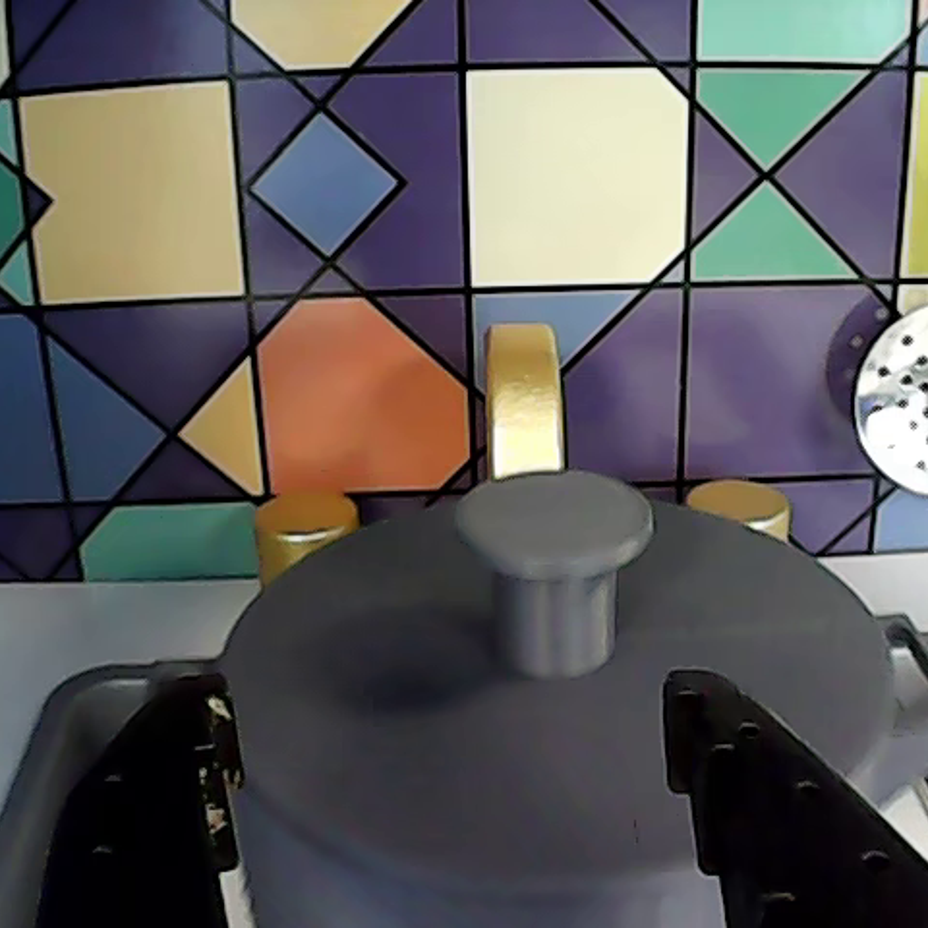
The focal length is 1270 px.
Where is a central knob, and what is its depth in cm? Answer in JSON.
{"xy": [557, 561], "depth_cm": 15.2}
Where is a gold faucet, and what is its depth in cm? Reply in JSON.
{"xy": [522, 399], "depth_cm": 25.8}
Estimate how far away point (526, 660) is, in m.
0.16
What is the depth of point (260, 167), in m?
0.30
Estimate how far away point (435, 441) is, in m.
0.33
